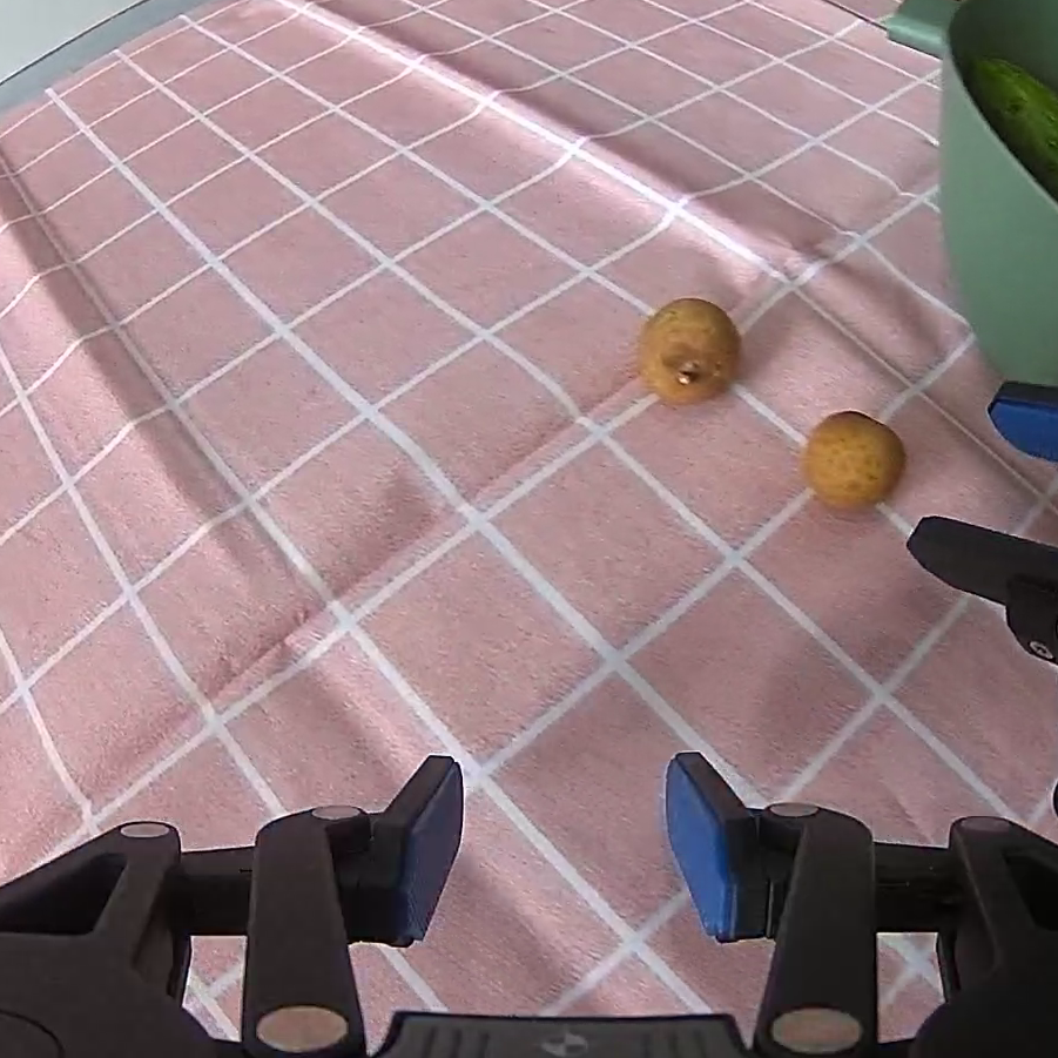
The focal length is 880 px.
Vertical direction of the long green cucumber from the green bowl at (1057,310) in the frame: up
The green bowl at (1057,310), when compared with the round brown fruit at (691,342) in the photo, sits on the right.
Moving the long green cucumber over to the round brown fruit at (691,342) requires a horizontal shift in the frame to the left.
